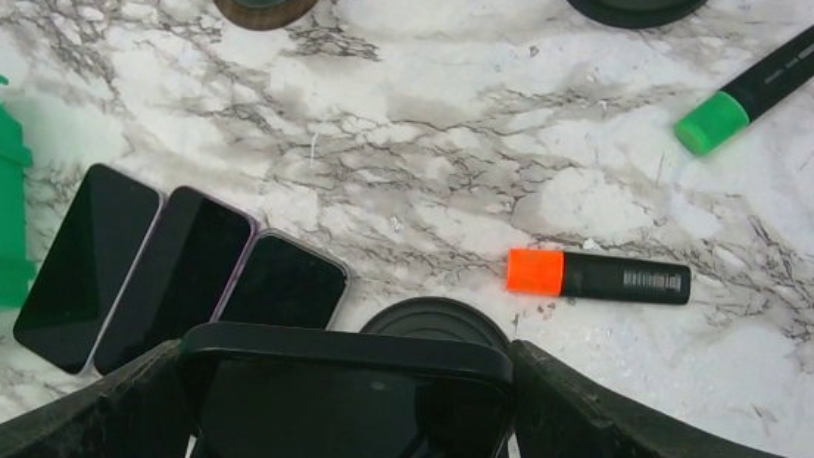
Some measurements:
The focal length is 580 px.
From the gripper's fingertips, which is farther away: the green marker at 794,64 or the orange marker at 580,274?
green marker

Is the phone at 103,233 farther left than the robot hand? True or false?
true

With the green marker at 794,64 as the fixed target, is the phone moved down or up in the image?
up

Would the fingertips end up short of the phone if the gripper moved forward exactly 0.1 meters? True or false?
true

